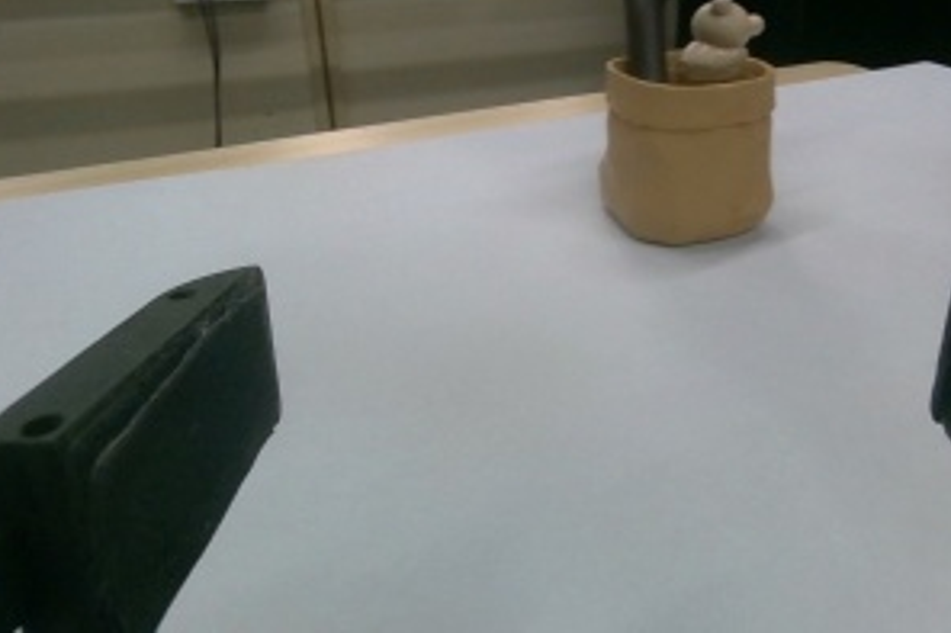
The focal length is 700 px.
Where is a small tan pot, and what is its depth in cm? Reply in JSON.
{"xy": [685, 191], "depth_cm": 31.1}
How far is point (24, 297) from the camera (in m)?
0.280
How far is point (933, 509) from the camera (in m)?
0.197
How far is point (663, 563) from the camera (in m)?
0.180
